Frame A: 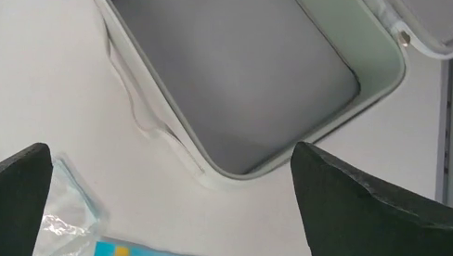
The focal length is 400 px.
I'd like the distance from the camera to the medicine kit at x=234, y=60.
About 42.4 cm.
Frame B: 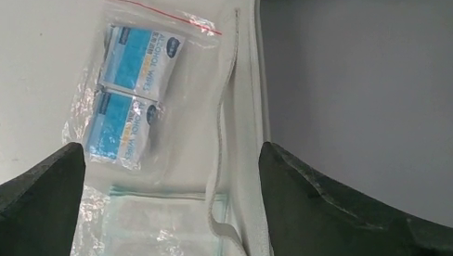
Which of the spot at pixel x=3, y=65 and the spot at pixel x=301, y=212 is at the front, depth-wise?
The spot at pixel x=301, y=212.
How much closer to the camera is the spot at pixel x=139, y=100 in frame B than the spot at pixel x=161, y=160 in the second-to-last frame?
11.2 cm.
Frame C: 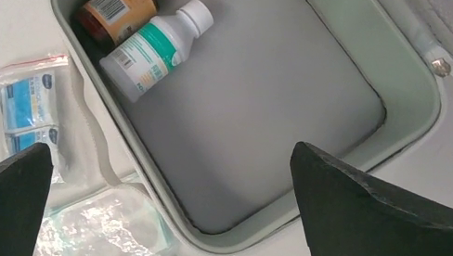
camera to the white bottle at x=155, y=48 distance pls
About 31.3 cm.
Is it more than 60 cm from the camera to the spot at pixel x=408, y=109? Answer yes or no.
No.
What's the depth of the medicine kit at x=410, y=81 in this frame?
About 32.7 cm.
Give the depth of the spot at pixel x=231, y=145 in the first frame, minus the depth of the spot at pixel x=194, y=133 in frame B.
10.4 cm.
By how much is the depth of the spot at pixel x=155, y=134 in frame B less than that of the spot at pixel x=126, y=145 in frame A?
9.6 cm.
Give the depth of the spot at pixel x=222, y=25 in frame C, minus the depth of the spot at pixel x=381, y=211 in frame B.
27.8 cm.
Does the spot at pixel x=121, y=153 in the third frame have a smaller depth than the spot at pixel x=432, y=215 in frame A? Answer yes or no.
No.
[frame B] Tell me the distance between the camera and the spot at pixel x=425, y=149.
About 33.5 cm.
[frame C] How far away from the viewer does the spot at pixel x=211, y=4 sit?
About 37.1 cm.
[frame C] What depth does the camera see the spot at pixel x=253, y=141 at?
About 35.7 cm.
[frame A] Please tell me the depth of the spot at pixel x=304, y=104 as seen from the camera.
About 43.3 cm.
